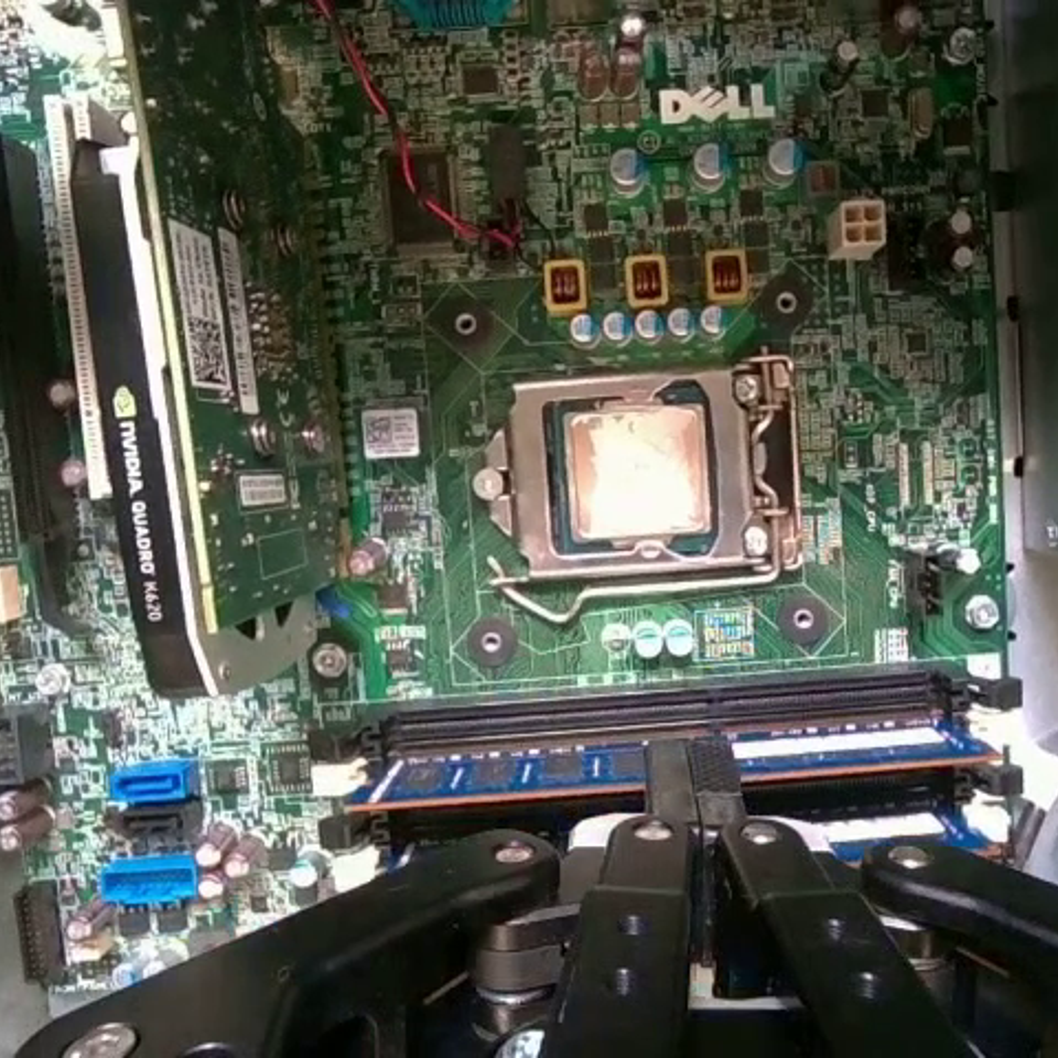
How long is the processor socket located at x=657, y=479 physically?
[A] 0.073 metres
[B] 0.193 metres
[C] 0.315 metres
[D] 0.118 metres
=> A
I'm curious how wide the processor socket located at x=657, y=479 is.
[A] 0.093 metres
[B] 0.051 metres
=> B
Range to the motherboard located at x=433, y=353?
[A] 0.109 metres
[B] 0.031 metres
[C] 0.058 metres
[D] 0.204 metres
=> D
